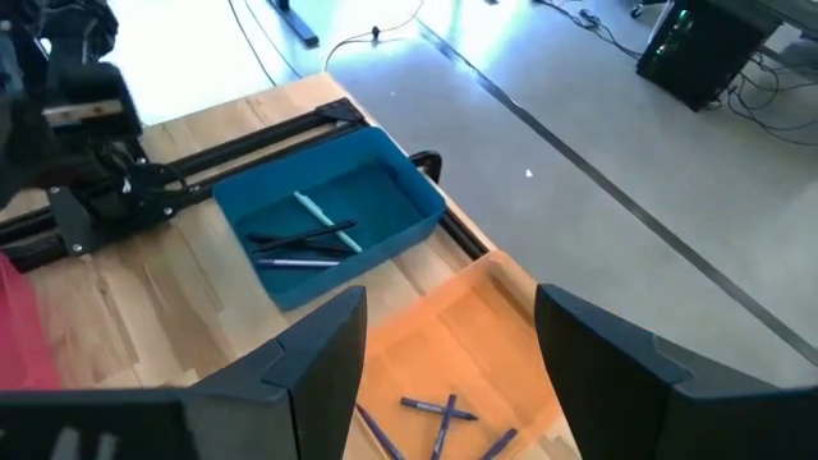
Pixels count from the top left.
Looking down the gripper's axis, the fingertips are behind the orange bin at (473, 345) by 338 millimetres.
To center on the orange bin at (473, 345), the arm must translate right.
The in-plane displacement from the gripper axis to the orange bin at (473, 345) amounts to 58 millimetres right and 261 millimetres down.
